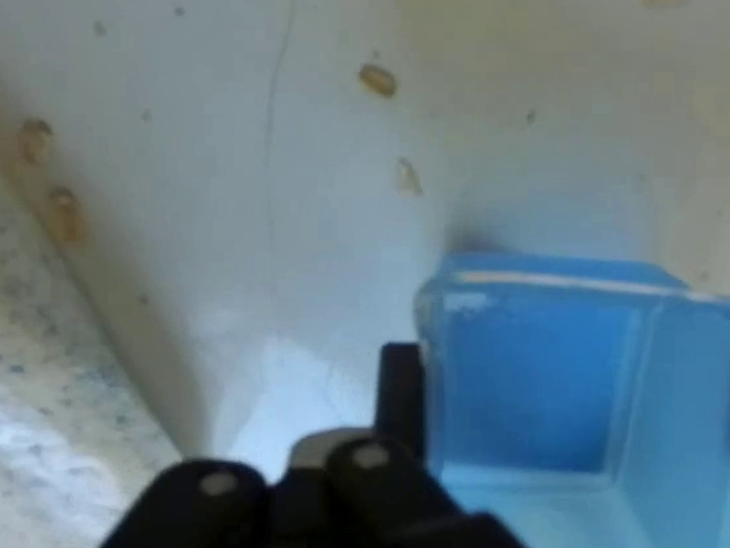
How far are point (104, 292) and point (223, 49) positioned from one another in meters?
0.056

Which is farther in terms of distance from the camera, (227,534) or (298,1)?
(298,1)

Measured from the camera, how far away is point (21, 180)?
7.48 inches

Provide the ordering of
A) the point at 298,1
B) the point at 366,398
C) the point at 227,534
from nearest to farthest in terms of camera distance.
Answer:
the point at 227,534 → the point at 298,1 → the point at 366,398

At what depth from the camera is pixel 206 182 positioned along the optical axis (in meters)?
0.190

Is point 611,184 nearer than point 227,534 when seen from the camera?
No

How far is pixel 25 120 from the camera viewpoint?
7.32 inches

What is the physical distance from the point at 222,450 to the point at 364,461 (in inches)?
3.90

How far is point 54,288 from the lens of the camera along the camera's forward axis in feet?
0.607

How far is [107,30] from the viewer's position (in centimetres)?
17.9

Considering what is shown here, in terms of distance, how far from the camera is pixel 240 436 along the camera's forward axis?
0.700ft

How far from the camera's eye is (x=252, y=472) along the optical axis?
0.391ft

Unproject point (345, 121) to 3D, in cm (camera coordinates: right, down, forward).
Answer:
(-0.3, -2.9, 18.5)

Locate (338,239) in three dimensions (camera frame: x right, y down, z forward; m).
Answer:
(-0.005, -0.007, 0.195)

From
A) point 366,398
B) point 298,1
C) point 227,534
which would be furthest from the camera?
point 366,398

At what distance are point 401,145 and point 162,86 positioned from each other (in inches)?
1.82

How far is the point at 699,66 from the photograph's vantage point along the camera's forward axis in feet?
0.592

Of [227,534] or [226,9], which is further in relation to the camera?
[226,9]

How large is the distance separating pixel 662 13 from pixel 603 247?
0.047 metres

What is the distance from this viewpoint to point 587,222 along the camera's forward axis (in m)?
0.193

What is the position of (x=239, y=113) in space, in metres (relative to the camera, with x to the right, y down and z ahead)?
(-0.024, -0.030, 0.185)

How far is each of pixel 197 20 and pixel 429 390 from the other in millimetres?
80

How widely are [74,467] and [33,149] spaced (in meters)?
0.061
